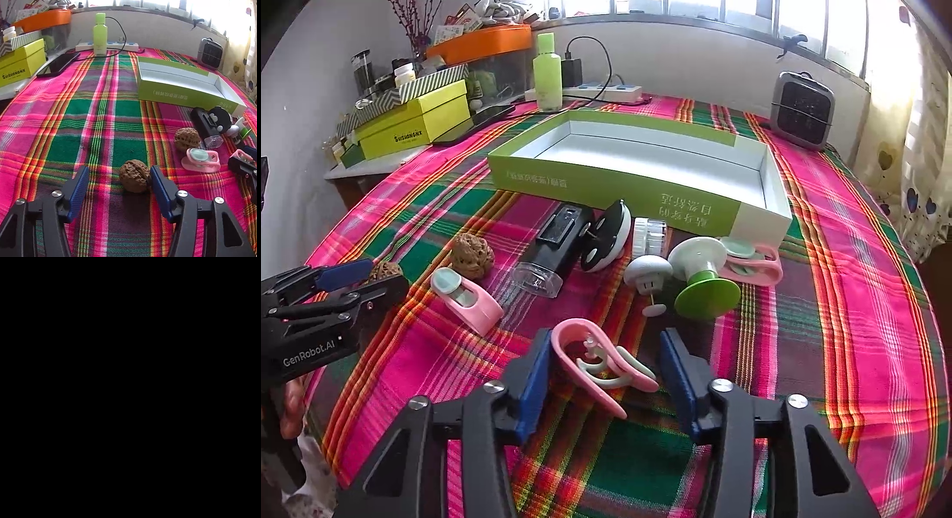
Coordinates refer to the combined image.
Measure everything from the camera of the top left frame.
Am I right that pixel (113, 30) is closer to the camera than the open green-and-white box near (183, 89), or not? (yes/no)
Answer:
no
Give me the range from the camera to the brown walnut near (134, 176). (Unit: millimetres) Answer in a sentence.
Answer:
The brown walnut near (134, 176) lies at roughly 108 millimetres from the camera.
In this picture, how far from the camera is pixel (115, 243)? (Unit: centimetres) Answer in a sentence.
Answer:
Relative to the camera, pixel (115, 243) sits at a depth of 7.6 centimetres.
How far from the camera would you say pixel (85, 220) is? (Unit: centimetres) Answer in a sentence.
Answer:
The estimated depth of pixel (85, 220) from the camera is 8.8 centimetres.
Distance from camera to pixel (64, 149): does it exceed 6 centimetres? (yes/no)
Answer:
yes
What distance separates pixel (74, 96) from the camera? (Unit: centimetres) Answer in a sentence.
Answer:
From the lens, pixel (74, 96) is about 20.7 centimetres away.
